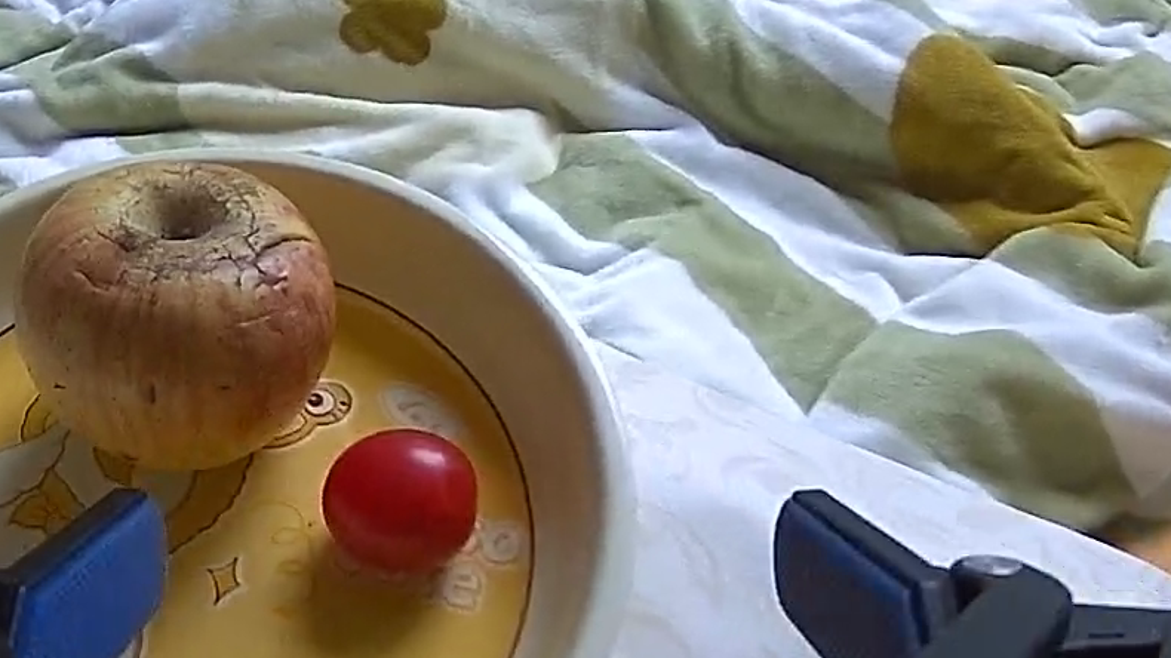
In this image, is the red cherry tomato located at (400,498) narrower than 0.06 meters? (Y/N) Y.
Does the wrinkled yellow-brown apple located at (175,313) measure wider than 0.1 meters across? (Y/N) N.
